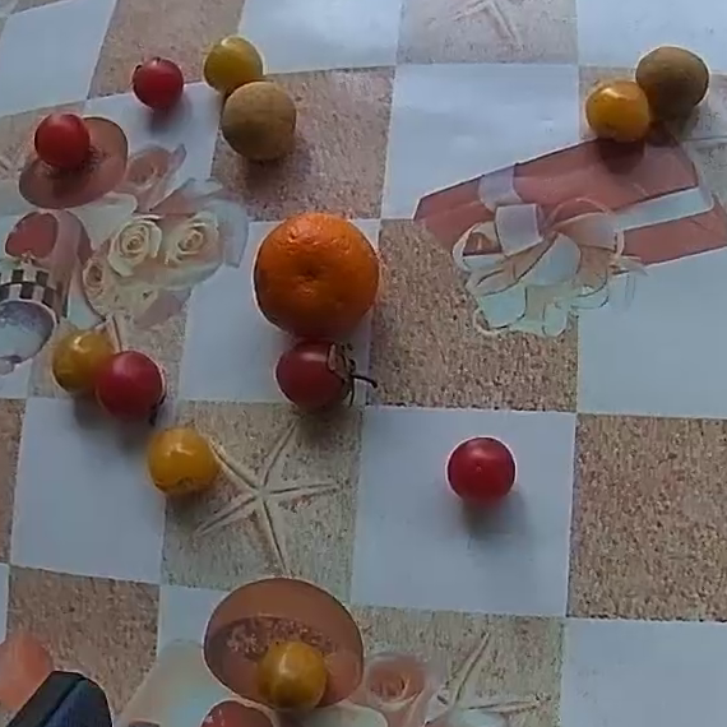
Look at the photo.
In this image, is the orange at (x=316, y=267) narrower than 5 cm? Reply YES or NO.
YES
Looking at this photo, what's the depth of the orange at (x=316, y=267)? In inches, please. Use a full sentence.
The distance between the lens and the orange at (x=316, y=267) is 8.8 in.
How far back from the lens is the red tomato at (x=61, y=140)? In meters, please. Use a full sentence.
In camera coordinates, the red tomato at (x=61, y=140) has a depth of 0.263 m.
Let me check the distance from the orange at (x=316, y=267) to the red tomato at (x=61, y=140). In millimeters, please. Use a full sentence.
As the crow flies, the orange at (x=316, y=267) to the red tomato at (x=61, y=140) is 135 mm.
